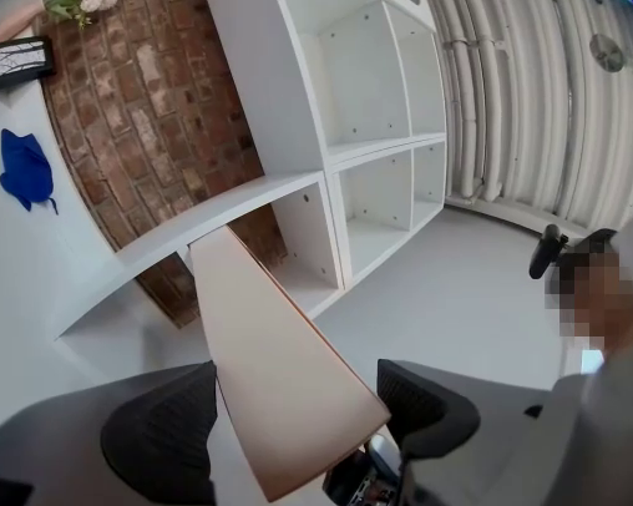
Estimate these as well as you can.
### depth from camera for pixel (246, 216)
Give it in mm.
around 561 millimeters

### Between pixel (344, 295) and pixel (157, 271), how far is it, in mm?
around 758 millimeters

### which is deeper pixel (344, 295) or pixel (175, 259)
pixel (344, 295)

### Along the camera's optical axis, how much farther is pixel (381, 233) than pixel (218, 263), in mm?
around 491 millimeters

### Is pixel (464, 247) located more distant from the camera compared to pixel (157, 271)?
yes

